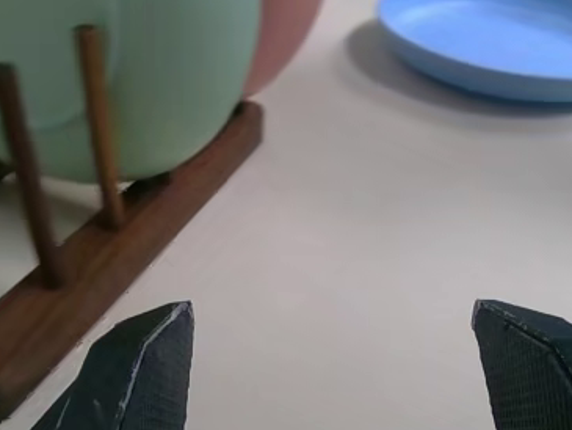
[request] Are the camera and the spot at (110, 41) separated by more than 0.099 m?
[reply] yes
